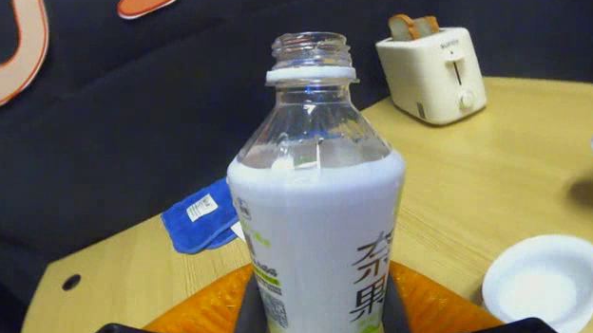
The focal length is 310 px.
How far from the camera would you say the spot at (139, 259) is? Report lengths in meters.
About 0.441 m
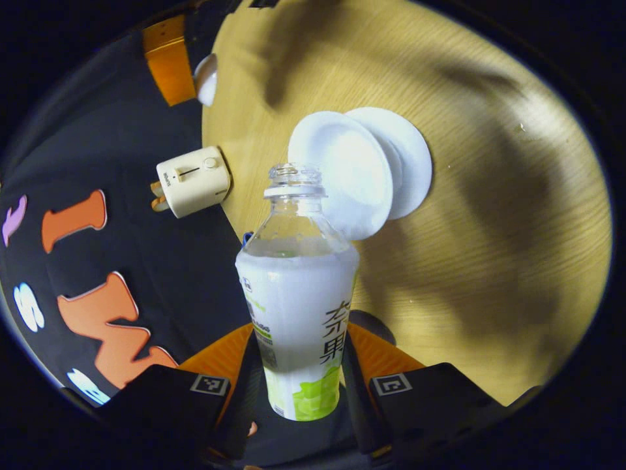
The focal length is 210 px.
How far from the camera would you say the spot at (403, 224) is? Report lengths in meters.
About 0.150 m
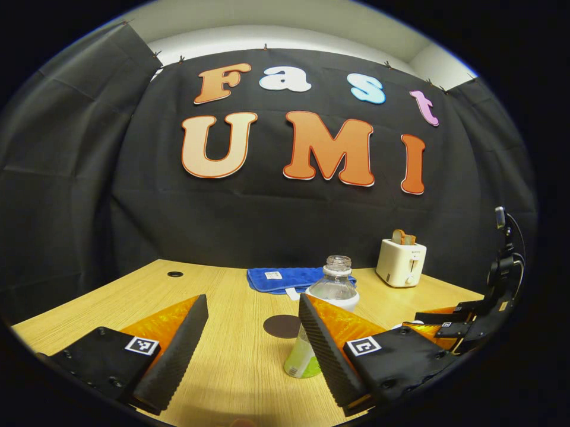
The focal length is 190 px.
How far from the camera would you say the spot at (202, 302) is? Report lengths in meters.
About 0.121 m
